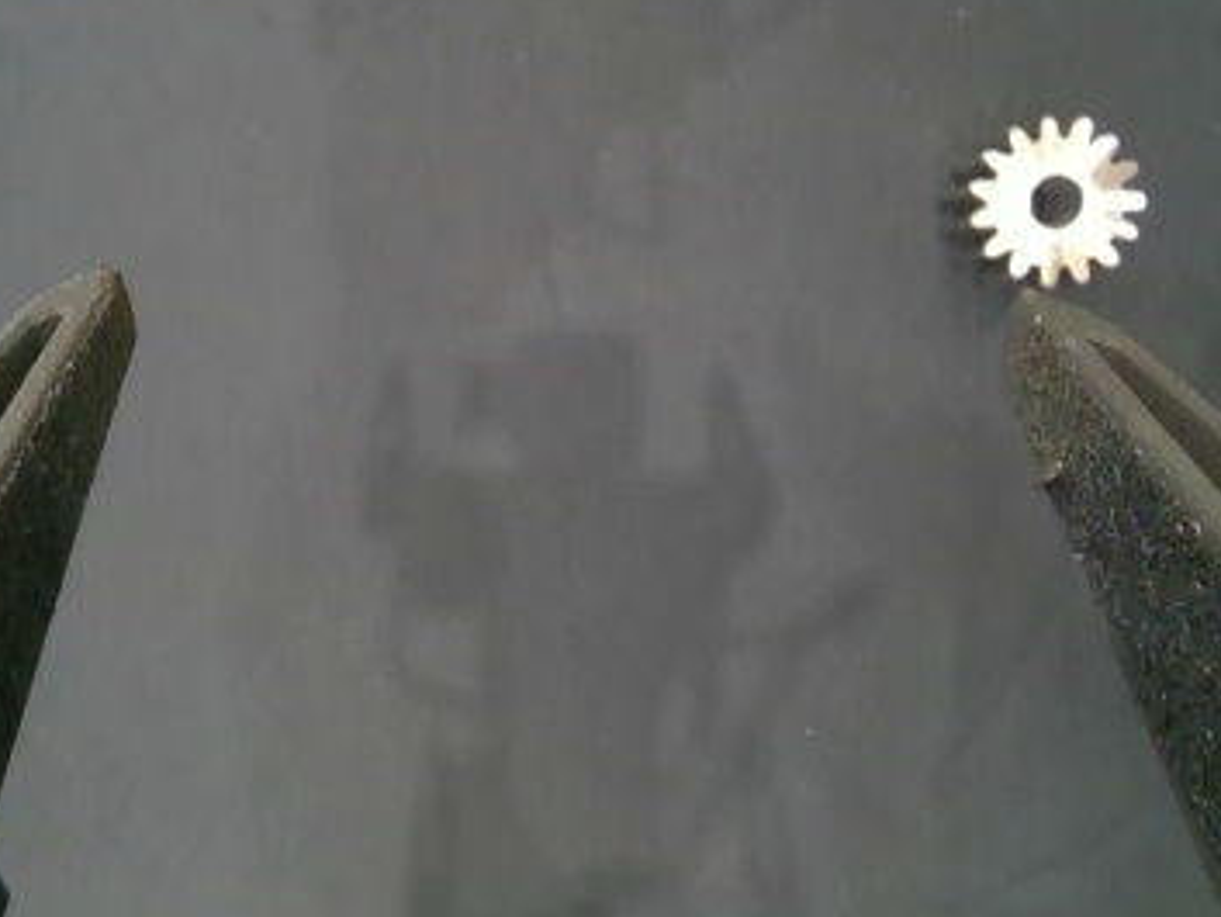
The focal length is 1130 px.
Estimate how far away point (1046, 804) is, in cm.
37.3
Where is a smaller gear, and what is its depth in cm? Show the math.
Location: (1053, 198)
Opposite edges: (973, 202), (1146, 202)
Apparent size = 1146 − 973 = 173 px
Actual size ≈ 4.9 cm
Depth = focal length × actual size ÷ apparent size = 1130 × 4.9 ÷ 173 = 32.0 cm
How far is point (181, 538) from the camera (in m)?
0.393
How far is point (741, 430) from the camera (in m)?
0.376
